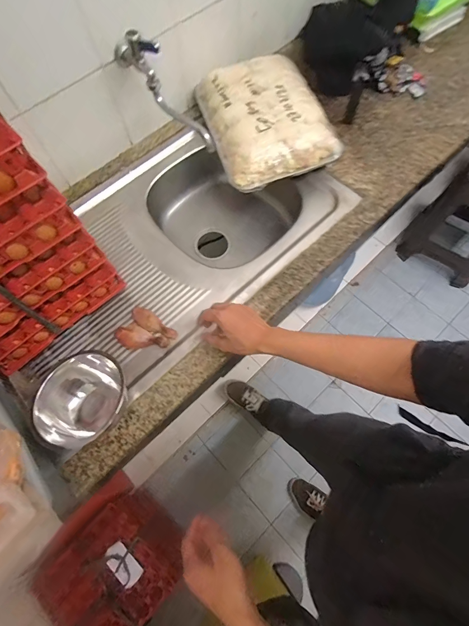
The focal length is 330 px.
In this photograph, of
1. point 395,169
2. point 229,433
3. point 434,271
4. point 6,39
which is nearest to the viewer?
point 6,39

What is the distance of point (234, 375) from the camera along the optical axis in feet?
4.76

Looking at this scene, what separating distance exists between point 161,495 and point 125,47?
1459mm

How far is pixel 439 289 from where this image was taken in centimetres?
162.8

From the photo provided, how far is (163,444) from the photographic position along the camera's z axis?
137.7 cm

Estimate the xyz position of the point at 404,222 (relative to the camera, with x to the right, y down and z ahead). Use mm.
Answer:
(920, -488, 1758)

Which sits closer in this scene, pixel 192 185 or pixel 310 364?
pixel 310 364

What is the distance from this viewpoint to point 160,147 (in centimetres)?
89.8

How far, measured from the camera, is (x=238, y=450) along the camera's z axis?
1.38 metres

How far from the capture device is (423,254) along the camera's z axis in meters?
1.69

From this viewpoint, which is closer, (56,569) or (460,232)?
(56,569)

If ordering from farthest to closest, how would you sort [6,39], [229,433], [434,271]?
[434,271], [229,433], [6,39]

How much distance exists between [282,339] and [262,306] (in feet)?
0.59

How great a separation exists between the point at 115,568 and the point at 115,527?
0.10 meters

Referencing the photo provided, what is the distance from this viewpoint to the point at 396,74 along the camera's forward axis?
94.1 centimetres

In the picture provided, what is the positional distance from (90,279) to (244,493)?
1101 millimetres

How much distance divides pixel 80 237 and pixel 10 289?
138 millimetres

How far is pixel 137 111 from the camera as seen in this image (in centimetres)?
103.2

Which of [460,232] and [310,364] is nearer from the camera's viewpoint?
[310,364]

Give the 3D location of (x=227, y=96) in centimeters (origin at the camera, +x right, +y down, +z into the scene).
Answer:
(-1.8, -55.3, 83.0)

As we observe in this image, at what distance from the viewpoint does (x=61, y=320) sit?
641mm

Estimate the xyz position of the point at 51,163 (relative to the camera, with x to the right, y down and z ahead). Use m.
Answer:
(-0.442, -0.361, 0.785)

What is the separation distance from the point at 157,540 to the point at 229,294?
32.07 inches
